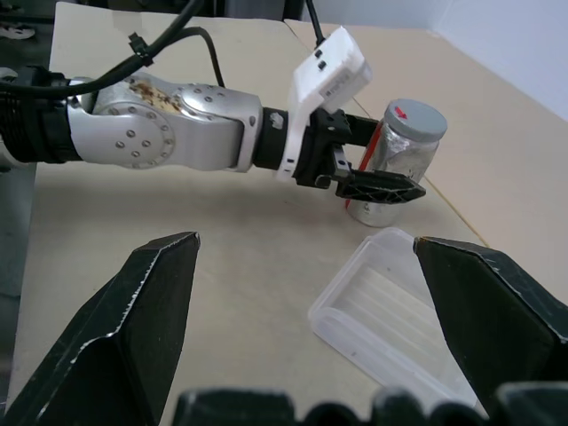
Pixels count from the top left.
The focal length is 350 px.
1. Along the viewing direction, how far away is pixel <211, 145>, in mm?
approx. 250 millimetres
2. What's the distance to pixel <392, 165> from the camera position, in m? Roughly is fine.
approx. 0.29 metres
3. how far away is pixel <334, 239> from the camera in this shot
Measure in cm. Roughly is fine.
approx. 31 centimetres
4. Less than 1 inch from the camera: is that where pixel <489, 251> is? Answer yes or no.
no
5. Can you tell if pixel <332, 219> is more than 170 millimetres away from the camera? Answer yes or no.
yes
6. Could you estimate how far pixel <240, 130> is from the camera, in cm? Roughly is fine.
approx. 25 centimetres
